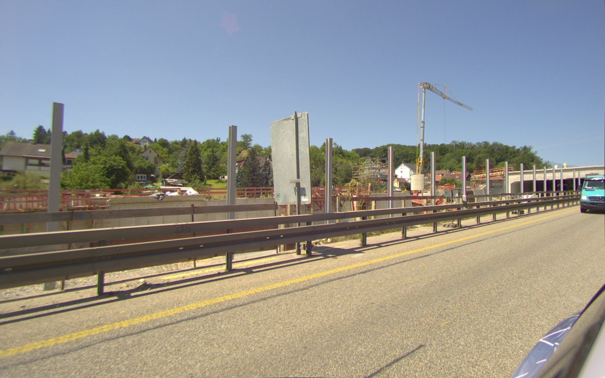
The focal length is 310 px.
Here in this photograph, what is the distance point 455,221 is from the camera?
12.4 meters

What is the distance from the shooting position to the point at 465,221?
45.5 ft

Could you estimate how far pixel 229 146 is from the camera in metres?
11.3

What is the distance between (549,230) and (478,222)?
2.63 meters

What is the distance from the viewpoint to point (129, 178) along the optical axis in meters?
73.2

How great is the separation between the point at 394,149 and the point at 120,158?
6863 cm

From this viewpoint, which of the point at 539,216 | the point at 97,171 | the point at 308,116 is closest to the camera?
the point at 308,116

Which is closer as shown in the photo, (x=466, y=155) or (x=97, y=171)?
(x=466, y=155)

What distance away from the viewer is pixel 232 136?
1119cm

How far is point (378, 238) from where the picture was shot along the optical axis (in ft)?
30.3

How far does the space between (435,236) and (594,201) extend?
51.6 ft

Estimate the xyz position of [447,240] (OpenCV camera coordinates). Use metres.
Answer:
(4.29, 1.52, 8.99)

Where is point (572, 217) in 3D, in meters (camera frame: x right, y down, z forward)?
(13.63, 1.53, 15.55)

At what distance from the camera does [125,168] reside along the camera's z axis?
70.4m

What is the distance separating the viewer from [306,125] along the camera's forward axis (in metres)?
7.11

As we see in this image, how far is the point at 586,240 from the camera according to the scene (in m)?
8.82

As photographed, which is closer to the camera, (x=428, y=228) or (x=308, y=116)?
(x=308, y=116)

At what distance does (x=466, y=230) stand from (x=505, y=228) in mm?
1660

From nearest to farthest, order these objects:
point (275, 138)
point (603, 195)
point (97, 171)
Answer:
1. point (275, 138)
2. point (603, 195)
3. point (97, 171)

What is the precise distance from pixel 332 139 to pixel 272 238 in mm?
23887

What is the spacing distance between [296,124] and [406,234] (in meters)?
4.98

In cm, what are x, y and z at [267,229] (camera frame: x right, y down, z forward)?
(-70, 96, 707)

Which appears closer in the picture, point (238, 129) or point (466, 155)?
point (238, 129)
